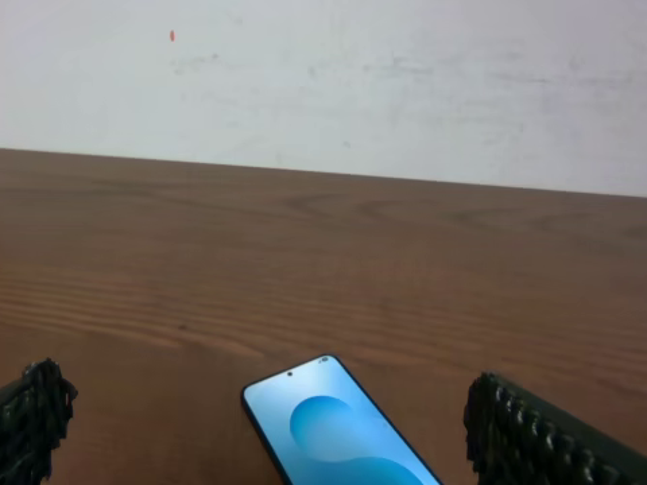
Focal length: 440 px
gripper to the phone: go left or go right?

right

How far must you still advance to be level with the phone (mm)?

106

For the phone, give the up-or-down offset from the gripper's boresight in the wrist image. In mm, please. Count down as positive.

144

